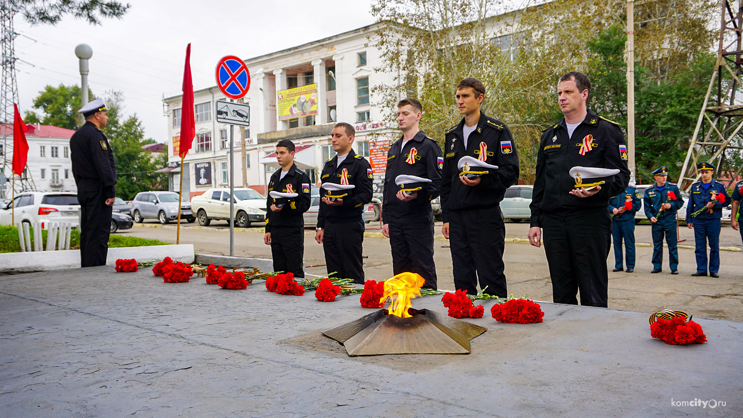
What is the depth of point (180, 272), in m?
5.449
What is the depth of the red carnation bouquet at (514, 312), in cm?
336.3
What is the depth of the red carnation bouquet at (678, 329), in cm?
273.2
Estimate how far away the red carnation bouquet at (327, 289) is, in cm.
432.0
